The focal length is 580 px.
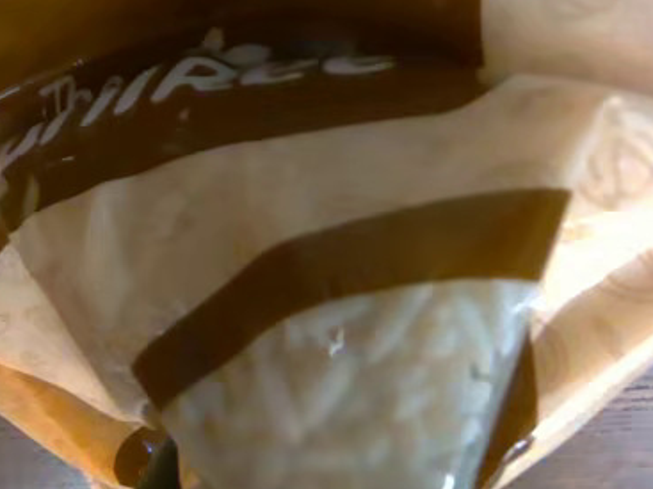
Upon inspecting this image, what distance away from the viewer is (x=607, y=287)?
0.092 meters

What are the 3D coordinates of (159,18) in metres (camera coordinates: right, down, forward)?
(-0.027, -0.036, 0.090)

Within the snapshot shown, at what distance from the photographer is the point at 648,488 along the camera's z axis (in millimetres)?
112

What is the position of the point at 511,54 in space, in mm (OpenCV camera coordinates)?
(28, -29, 91)

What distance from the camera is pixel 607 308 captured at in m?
0.092

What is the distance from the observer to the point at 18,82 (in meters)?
0.090

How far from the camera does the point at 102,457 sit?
0.099m

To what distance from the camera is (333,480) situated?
0.060m

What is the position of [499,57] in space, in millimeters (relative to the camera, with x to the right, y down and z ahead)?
(26, -28, 91)

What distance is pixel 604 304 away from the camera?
92mm

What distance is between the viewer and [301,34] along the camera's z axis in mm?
91

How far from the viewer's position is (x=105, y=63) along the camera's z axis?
9.0cm
